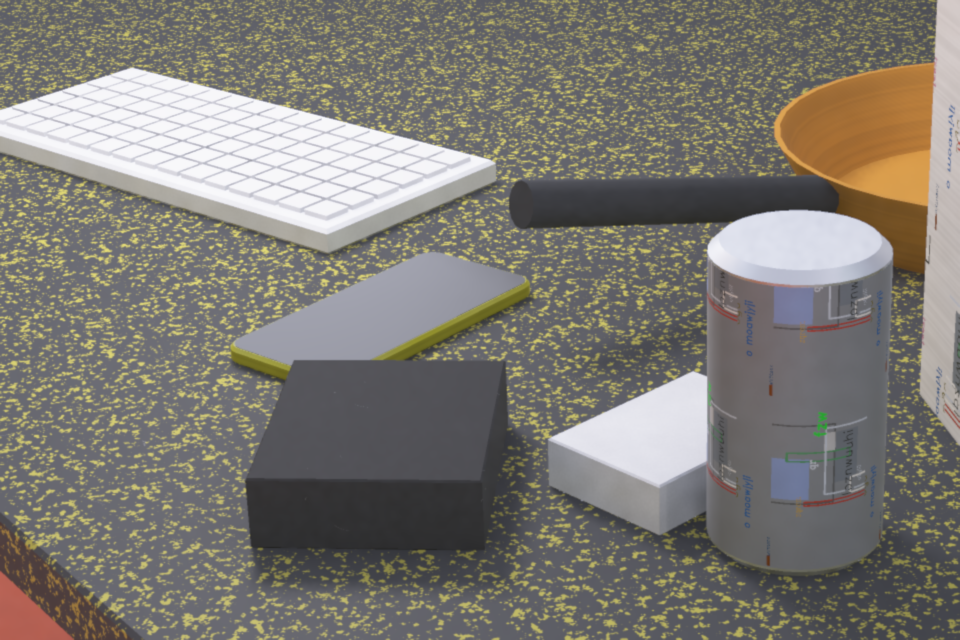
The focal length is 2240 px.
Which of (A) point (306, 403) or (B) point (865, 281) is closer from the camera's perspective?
(B) point (865, 281)

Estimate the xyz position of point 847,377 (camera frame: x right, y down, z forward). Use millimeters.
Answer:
(130, 20, 793)

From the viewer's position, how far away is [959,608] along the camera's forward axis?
2.629ft

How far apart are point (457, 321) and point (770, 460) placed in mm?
263

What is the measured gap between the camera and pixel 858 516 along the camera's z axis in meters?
0.819

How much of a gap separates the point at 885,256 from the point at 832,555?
0.113 metres

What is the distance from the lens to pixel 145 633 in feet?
2.646

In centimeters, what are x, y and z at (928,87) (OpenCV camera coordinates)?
(24.8, -12.9, 124.1)

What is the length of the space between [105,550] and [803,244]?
0.292 m

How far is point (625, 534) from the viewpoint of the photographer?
86.0 centimetres

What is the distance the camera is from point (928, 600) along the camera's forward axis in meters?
0.807

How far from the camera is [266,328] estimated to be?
103.4cm

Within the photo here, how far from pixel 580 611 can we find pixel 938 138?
0.828 feet

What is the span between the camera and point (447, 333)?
103.3 cm

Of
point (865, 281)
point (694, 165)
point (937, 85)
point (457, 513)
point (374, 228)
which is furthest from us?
point (694, 165)

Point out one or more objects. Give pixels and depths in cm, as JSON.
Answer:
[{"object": "phone", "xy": [385, 315], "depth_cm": 104.3}, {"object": "can", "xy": [797, 390], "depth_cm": 79.2}]

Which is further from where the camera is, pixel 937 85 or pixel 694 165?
pixel 694 165

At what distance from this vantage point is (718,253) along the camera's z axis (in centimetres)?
79.9
